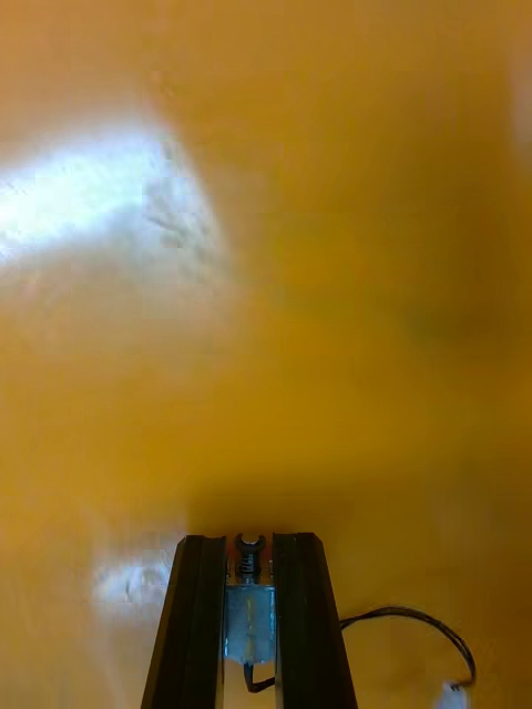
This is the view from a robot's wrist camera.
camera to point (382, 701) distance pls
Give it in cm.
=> Approx. 11.8 cm
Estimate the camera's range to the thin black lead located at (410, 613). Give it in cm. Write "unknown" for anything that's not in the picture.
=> Approx. 11.1 cm
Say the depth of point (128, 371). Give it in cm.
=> Approx. 9.7 cm
